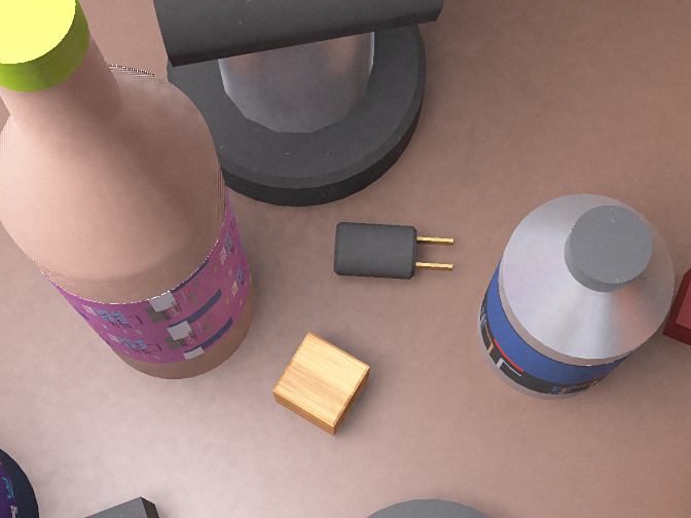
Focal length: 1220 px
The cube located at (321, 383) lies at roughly 54.5 centimeters from the camera.
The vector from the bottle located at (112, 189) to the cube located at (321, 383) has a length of 20.1 centimeters.
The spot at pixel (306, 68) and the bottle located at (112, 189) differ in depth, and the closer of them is the bottle located at (112, 189).
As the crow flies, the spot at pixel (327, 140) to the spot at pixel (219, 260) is 13.5 centimeters.
